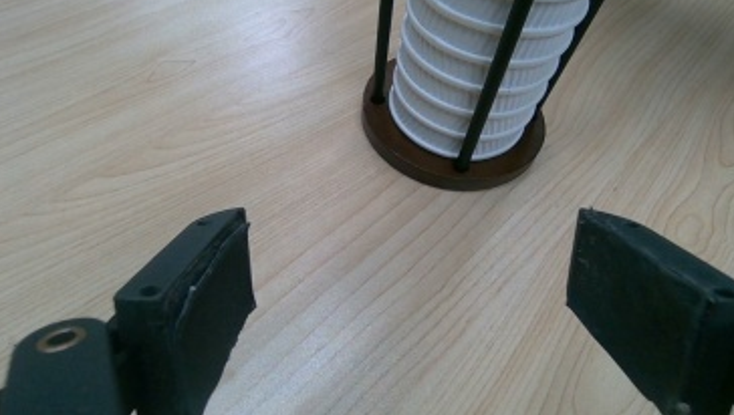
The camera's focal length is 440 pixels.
depth of the surface at (513, 228)

225 millimetres

What is the depth value of the surface at (21, 73)?

256 millimetres

Work out how far the surface at (547, 113) is from the camera's viewpoint.

280 millimetres

how far past the surface at (565, 184) is the surface at (251, 43), depth-wise

45 millimetres

